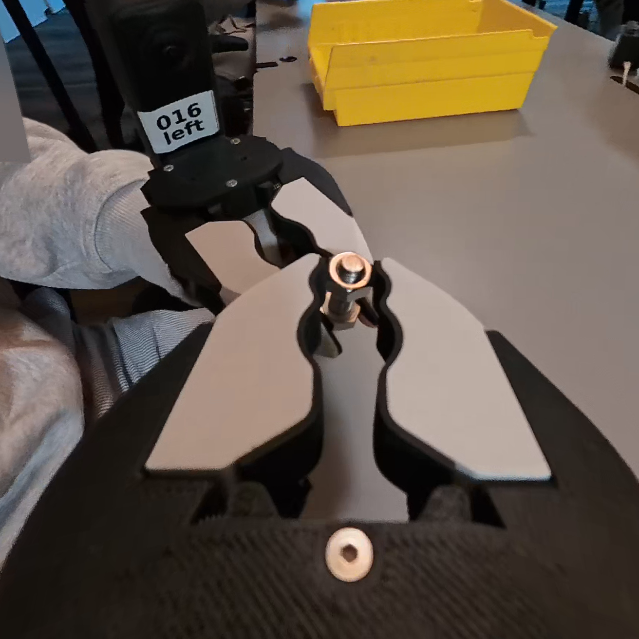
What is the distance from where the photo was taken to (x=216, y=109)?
21.1cm

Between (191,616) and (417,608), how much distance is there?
0.085ft

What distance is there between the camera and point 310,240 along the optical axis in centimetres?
17.9

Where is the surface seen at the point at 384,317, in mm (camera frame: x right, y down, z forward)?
(18, -1, 101)

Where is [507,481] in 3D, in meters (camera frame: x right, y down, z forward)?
(0.031, 0.026, 0.064)

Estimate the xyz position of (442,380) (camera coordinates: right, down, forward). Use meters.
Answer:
(0.026, 0.012, 0.081)

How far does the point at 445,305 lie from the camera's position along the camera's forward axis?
0.336 ft

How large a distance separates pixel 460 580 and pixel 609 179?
1.625 ft

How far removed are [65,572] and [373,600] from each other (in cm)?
4.1

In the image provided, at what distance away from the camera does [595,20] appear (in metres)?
2.539

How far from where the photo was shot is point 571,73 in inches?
23.22

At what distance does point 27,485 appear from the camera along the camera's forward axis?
0.808ft

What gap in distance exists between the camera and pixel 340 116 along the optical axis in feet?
1.623

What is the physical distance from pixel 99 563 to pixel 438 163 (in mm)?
468

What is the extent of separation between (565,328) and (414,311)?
24.0 centimetres

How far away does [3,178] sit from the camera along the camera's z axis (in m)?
0.289

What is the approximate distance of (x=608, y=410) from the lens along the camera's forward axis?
0.780ft
